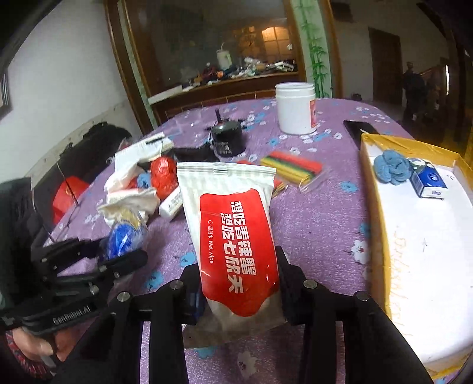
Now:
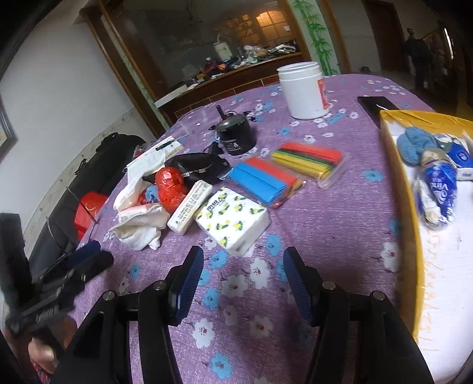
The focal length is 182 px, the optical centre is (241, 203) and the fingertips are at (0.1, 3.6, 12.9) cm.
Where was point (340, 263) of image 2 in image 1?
[315, 254]
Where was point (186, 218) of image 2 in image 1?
[178, 204]
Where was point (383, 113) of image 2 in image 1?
[364, 136]
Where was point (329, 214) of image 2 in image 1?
[307, 213]
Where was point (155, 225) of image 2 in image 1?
[145, 208]
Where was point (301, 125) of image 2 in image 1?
[288, 139]
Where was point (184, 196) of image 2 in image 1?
[177, 185]
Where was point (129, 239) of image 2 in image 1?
[115, 220]
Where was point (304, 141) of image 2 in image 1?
[290, 152]
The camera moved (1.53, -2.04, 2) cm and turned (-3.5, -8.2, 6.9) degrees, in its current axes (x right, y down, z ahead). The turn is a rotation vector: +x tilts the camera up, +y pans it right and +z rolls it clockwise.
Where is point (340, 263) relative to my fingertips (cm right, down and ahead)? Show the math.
Match in image 1: (315, 254)
Lens distortion: too large to triangulate
Depth ≈ 12.5 cm
Right of the camera ≈ 8.0 cm
Down from the camera ≈ 4.8 cm
Offset = (right, down, depth) − fingertips = (8.0, 4.8, 12.5) − (0.1, 3.6, 12.9) = (7.9, 1.2, -0.4) cm
Between the fingers? no
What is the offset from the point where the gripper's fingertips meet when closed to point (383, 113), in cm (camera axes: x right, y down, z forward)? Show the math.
Match in image 1: (364, 136)
Lens distortion: too large to triangulate
Depth ≈ 17.1 cm
Right of the camera ≈ 19.7 cm
Down from the camera ≈ -12.6 cm
Offset = (right, down, depth) − fingertips = (19.7, -12.6, 17.1) − (0.1, 3.6, 12.9) = (19.6, -16.2, 4.2) cm
Between the fingers? no
